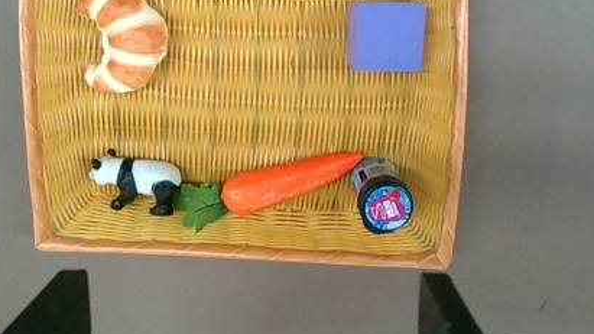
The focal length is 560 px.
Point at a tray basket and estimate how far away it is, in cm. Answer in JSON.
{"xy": [253, 88], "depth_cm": 56.5}
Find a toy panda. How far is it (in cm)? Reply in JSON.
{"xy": [138, 175], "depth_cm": 54.7}
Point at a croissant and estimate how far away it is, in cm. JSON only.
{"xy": [135, 36], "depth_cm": 50.5}
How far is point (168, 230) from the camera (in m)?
0.544
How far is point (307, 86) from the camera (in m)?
0.565
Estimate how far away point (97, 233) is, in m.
0.536
